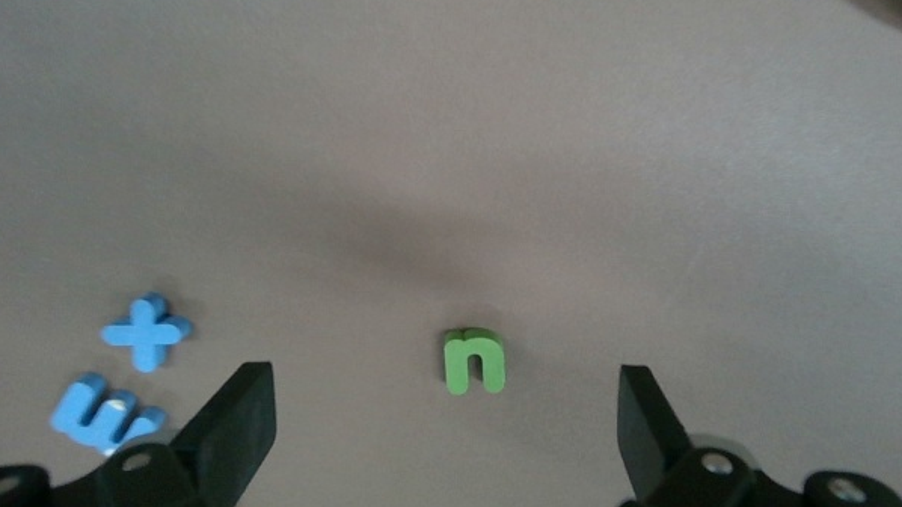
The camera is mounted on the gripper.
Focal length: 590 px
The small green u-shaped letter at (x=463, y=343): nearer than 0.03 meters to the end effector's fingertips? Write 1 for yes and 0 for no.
0
